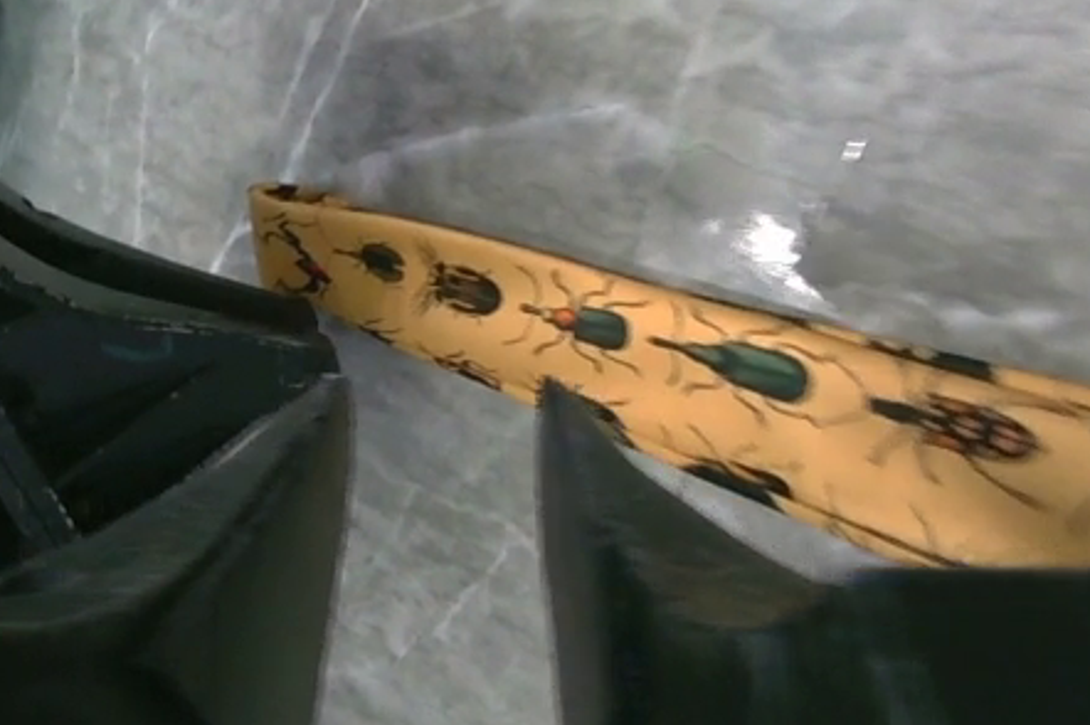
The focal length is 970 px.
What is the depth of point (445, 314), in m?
0.24
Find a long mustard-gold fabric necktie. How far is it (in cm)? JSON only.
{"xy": [935, 457], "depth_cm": 16.7}
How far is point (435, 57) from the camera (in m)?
0.24
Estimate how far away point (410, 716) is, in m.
0.29
